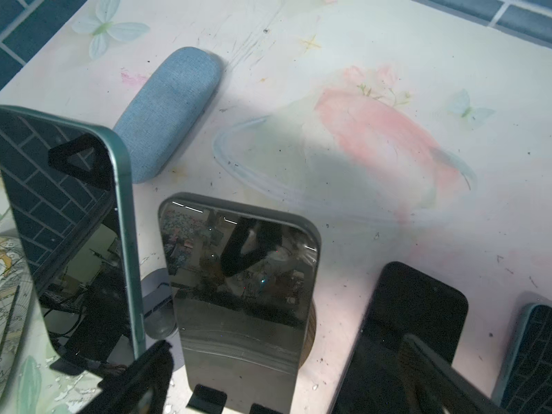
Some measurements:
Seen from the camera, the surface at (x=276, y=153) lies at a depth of 258 mm.
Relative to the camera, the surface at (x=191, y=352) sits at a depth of 136 mm.
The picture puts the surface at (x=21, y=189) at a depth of 105 mm.
